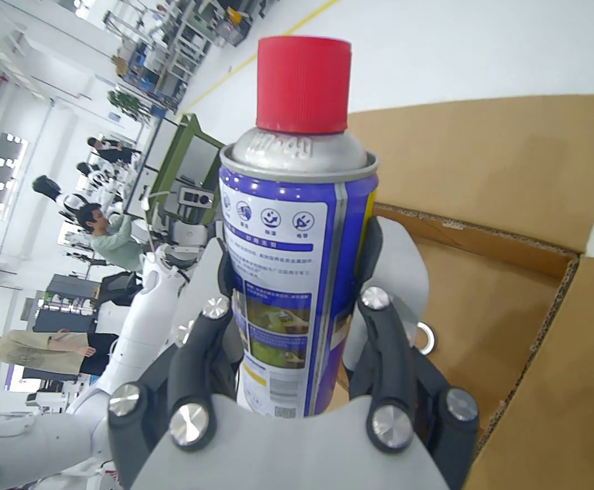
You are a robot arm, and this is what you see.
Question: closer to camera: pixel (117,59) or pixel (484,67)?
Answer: pixel (484,67)

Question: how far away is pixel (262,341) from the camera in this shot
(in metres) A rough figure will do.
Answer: 0.1

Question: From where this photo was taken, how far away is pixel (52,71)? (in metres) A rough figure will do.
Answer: 5.0

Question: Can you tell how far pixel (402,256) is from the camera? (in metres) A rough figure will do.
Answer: 0.1

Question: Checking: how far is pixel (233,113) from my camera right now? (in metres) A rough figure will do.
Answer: 3.2

